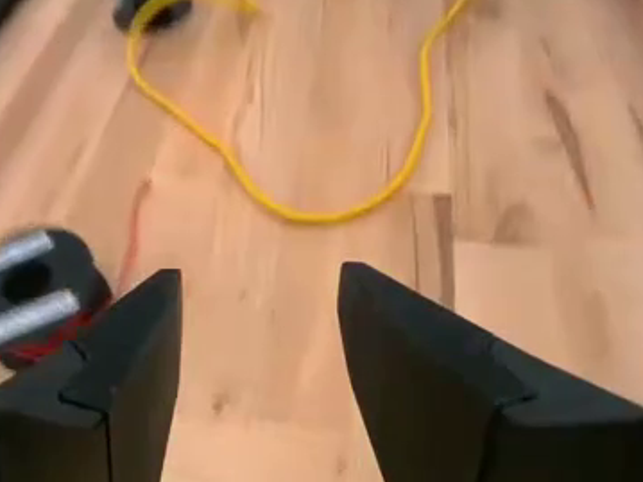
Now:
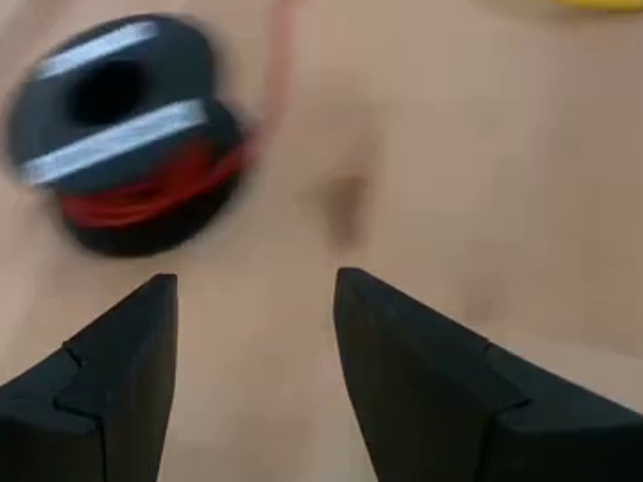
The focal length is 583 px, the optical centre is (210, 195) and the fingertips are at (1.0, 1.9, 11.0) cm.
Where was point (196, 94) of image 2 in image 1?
[79, 283]
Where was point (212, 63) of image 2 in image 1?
[87, 265]
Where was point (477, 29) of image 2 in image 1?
[244, 229]
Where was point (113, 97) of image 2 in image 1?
[30, 281]
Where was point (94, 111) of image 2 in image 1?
[18, 291]
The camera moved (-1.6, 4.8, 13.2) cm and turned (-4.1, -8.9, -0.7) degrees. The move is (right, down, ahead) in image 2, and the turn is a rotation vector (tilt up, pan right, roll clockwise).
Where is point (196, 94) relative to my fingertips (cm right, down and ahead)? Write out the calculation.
Same point in image 1: (79, 283)
Lens distortion: small
Without the rotation = (79, 283) rotated by (4.1, 8.9, 0.7) degrees = (172, 238)
Disparity in y = 238 − 94 = 144 px
Pixels from centre = 238 − 195 = 43 px
Depth = (focal length × move down − pixels from centre × move ahead) ÷ disparity = (583 × 4.8 − 43 × 13.2) ÷ 144 = (2798.4 − 567.6) ÷ 144 = 2230.8 ÷ 144 = 15.5 cm
Right of the camera = (x − centre x) × depth ÷ focal length = (196 − 210) × 15.5 ÷ 583 = -0.4 cm
Down from the camera = (y − centre y) × depth ÷ focal length = (94 − 195) × 15.5 ÷ 583 = -2.7 cm
From the fingertips = (right, down, depth) − fingertips = (-0.4, -2.7, 15.5) − (1.0, 1.9, 11.0) = (-1.4, -4.6, 4.5) cm
Between the fingers? no
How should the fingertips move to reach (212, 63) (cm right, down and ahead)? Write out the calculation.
Same point in image 1: (87, 265)
Lens distortion: small
Without the rotation = (87, 265) rotated by (4.1, 8.9, 0.7) degrees = (179, 221)
Disparity in y = 221 − 63 = 158 px
Pixels from centre = 221 − 195 = 26 px
Depth = (focal length × move down − pixels from centre × move ahead) ÷ disparity = (583 × 4.8 − 26 × 13.2) ÷ 158 = (2798.4 − 343.2) ÷ 158 = 2455.2 ÷ 158 = 15.5 cm
Right of the camera = (x − centre x) × depth ÷ focal length = (212 − 210) × 15.5 ÷ 583 = 0.1 cm
Down from the camera = (y − centre y) × depth ÷ focal length = (63 − 195) × 15.5 ÷ 583 = -3.5 cm
From the fingertips = (right, down, depth) − fingertips = (0.1, -3.5, 15.5) − (1.0, 1.9, 11.0) = (-0.9, -5.4, 4.5) cm
Between the fingers? no
